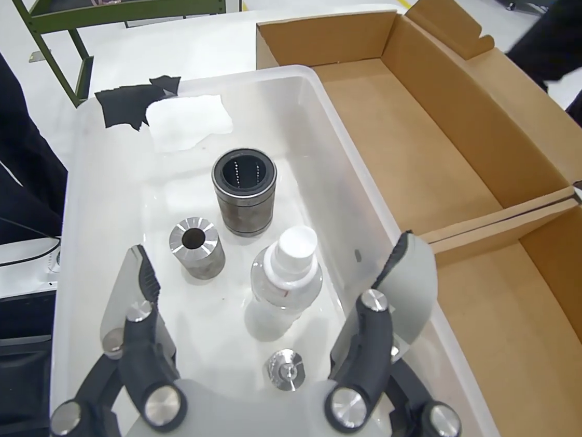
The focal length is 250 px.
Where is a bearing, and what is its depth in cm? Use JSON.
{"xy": [245, 190], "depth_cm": 18.7}
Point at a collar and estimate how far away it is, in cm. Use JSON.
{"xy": [197, 247], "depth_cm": 19.4}
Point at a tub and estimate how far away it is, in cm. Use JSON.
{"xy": [339, 129], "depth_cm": 17.9}
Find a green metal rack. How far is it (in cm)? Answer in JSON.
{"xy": [130, 3], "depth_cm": 74.8}
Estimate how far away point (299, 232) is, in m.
0.10
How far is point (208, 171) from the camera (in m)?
0.28
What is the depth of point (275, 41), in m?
0.31
